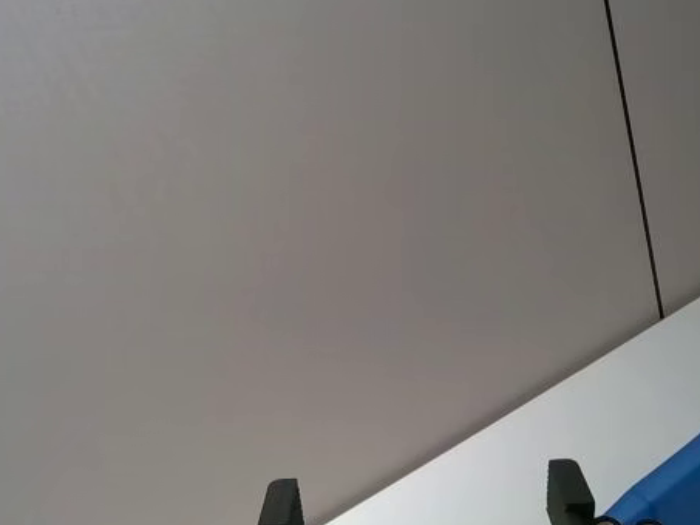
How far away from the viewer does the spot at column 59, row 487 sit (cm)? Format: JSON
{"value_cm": 38.7}
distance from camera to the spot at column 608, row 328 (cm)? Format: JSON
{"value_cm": 51.3}
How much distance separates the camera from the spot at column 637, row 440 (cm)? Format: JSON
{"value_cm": 42.5}
